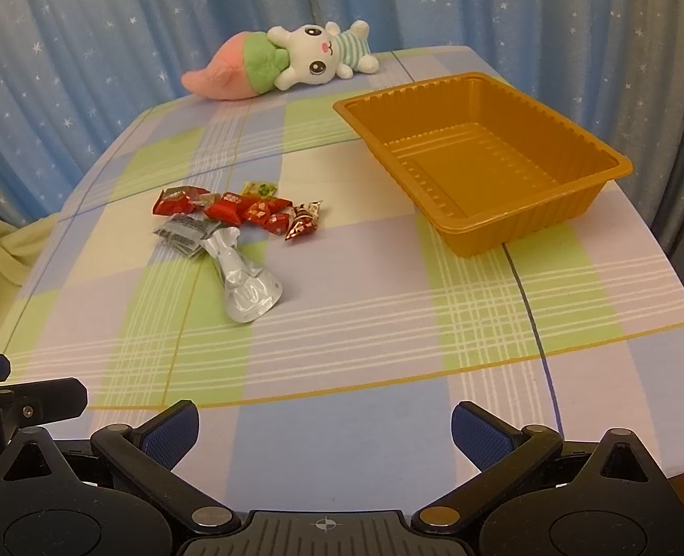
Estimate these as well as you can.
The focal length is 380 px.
Question: Find the real distance, not the image one, between the surface at (322, 212) and the surface at (635, 235). Use centimeters. Answer in a sentence.
Answer: The actual distance between the surface at (322, 212) and the surface at (635, 235) is close to 32.1 cm.

Question: Next, the distance between the surface at (377, 73) and the surface at (448, 229). Use centimeters. Answer in a sentence.
Answer: The surface at (377, 73) and the surface at (448, 229) are 53.0 cm apart.

Question: How far is the surface at (126, 496) from where the picture was taken, in centimeters? Answer in a sentence.
Answer: The z-distance from the camera to the surface at (126, 496) is 5.2 cm.

Question: closest to cam between the surface at (322, 212) and the surface at (448, 229)? Answer in a sentence.
Answer: Comparing the surface at (322, 212) with the surface at (448, 229), the nearer to the camera is the surface at (448, 229).

Question: Could you estimate how far the surface at (22, 473) is from the camera, in centimeters? Answer in a sentence.
Answer: The range from the camera to the surface at (22, 473) is 5.5 cm.

Question: The surface at (635, 235) — depth, in centimeters? Answer in a sentence.
Answer: The surface at (635, 235) sits 29.8 cm from the camera.

Question: How long would a straight line from the surface at (70, 197) to the surface at (126, 496) be, in centimeters? Answer in a sentence.
Answer: A straight line from the surface at (70, 197) to the surface at (126, 496) would be 73.7 cm long.

